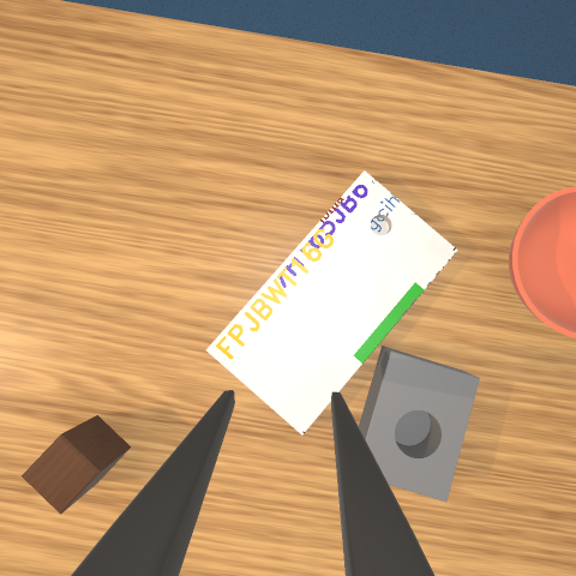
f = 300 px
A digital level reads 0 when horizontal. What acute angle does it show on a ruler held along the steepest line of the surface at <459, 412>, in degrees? 0
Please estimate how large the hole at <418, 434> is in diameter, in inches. 1
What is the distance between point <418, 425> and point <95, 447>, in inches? 7
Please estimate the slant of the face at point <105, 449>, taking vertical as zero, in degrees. 0
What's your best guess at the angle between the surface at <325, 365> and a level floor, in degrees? 0
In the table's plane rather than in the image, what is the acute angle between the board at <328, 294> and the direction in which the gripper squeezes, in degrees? 50
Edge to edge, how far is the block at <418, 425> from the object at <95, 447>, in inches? 5
